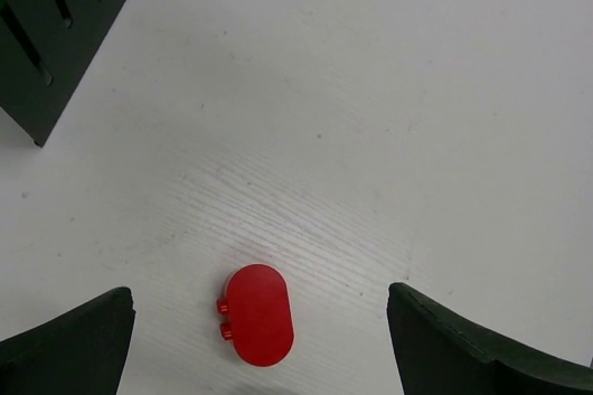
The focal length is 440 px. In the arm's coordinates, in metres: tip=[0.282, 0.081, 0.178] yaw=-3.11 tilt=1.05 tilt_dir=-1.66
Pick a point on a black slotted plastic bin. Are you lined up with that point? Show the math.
Black slotted plastic bin: at (18, 33)
Going straight down, the gripper lands at: (223, 302)
Offset right in the image ~ -0.104 m
Offset up in the image ~ 0.123 m
Image right, in the arm's axes = (cos(yaw), sin(yaw)) = (cos(-3.11), sin(-3.11)) = (-1.000, -0.032)
Image up, in the arm's axes = (-sin(yaw), cos(yaw)) = (0.032, -1.000)
Move = offset right * image right + offset up * image up = -0.104 * (-1.000, -0.032) + 0.123 * (0.032, -1.000) = (0.108, -0.120) m
Target = tip + move = (0.282, 0.081) + (0.108, -0.120) = (0.390, -0.039) m
Length of the move = sqrt(0.108**2 + (-0.120)**2) = 0.161 m
Lined up (within 0.02 m)? 0.161 >= 0.02, so no
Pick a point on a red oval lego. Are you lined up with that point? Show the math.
Red oval lego: at (254, 302)
Going straight down, the gripper lands at: (223, 302)
Offset right in the image ~ 0.019 m
Offset up in the image ~ -0.001 m
Image right, in the arm's axes = (cos(yaw), sin(yaw)) = (cos(-3.11), sin(-3.11)) = (-1.000, -0.032)
Image up, in the arm's axes = (-sin(yaw), cos(yaw)) = (0.032, -1.000)
Move = offset right * image right + offset up * image up = 0.019 * (-1.000, -0.032) + (-0.001) * (0.032, -1.000) = (-0.019, 0.000) m
Target = tip + move = (0.282, 0.081) + (-0.019, 0.000) = (0.263, 0.081) m
Length of the move = sqrt((-0.019)**2 + 0.000**2) = 0.019 m
Lined up (within 0.02 m)? 0.019 < 0.02, so yes
